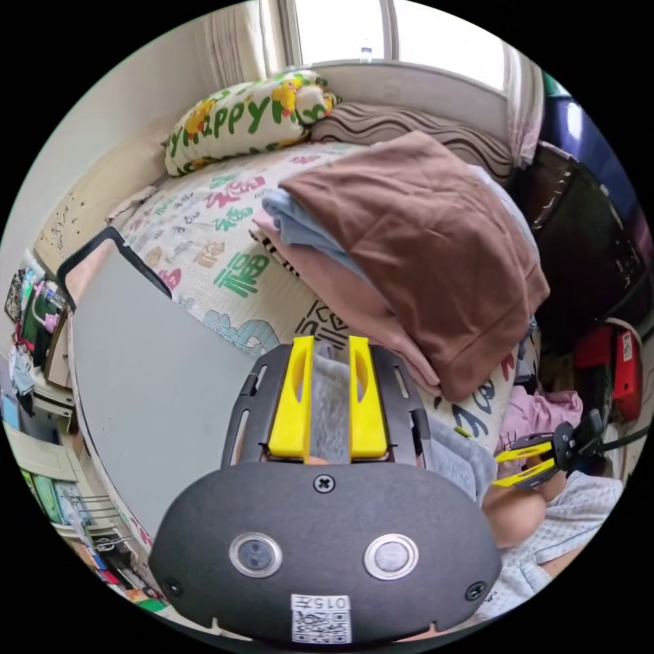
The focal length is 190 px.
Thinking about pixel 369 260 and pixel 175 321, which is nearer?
pixel 369 260

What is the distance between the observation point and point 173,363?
0.763ft

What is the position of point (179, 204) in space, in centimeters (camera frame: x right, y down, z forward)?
(-62.9, -53.8, 53.5)

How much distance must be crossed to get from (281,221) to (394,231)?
155mm

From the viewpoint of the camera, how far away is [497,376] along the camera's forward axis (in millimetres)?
227

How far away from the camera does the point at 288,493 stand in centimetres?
4.2

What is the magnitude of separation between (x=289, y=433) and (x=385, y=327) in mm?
181

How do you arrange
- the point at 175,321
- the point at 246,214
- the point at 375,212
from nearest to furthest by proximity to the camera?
1. the point at 375,212
2. the point at 175,321
3. the point at 246,214

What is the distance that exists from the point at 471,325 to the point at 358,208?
19.5 centimetres

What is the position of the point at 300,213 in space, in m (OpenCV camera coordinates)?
(-0.038, -0.156, 0.219)

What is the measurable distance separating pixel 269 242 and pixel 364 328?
0.229 meters

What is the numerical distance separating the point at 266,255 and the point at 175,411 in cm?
30.2

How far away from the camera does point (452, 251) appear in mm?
180

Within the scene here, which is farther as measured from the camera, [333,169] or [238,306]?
[238,306]

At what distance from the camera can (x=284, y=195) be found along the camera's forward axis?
0.225 metres

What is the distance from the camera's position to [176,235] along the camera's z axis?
42.0cm

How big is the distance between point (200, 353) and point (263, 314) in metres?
0.111

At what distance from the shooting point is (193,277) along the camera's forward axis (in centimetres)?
33.2

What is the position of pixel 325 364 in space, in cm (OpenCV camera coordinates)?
(-0.4, 3.1, 19.7)

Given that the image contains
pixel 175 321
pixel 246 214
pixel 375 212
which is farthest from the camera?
pixel 246 214

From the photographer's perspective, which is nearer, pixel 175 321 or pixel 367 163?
pixel 367 163

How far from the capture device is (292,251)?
0.272 meters

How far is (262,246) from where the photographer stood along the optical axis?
0.342 metres
